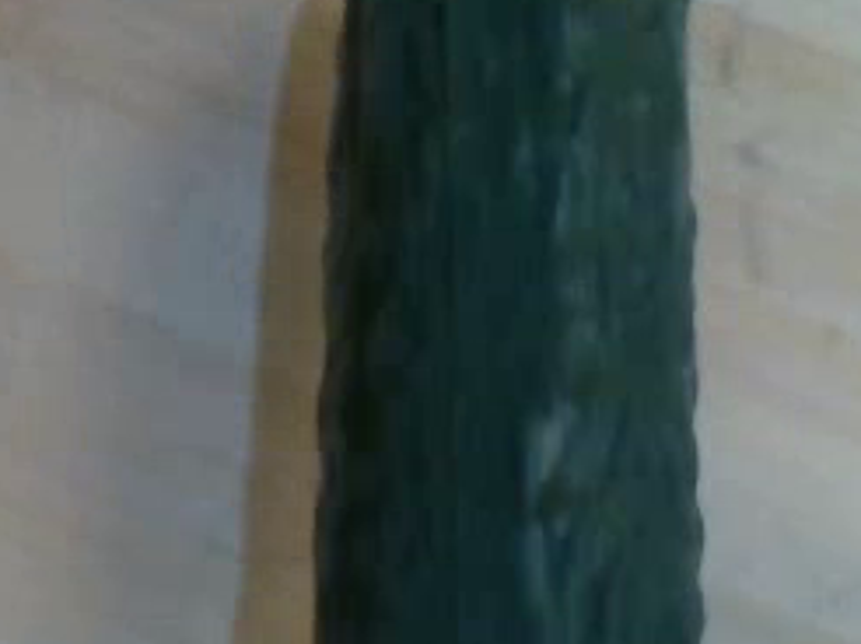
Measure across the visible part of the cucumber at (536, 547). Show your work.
True size ≈ 3.1 cm
Edge pixels: (319, 553), (700, 544)
Size in the image = √((700 - 319)² + (553 - 544)²) = 381 px
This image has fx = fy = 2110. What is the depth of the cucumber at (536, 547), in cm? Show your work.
Distance = focal length × true size / size in the image = 2110 × 3.1 / 381 = 17.2 cm
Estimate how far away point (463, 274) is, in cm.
17.5
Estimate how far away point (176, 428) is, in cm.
26.4
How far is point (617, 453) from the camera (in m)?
0.17
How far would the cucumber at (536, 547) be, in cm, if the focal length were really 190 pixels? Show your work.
Distance = focal length × true size / size in the image = 190 × 3.1 / 381 = 1.5 cm
